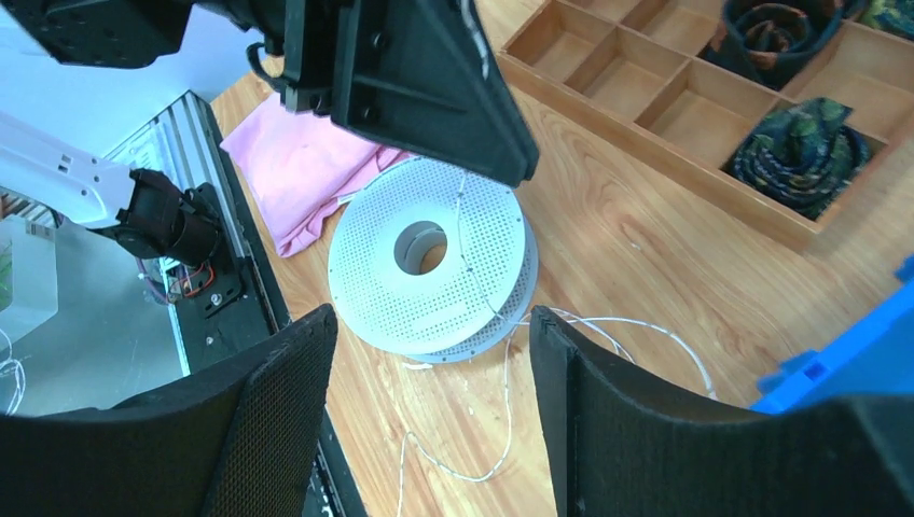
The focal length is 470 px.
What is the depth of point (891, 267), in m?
0.362
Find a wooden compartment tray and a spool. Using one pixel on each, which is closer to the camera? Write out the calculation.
Wooden compartment tray: at (598, 56), depth ≈ 48.0 cm
Spool: at (414, 311), depth ≈ 41.7 cm
Comparison: 41.7 < 48.0
Closer to the camera: spool
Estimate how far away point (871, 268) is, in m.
0.366
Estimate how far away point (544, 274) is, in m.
0.456
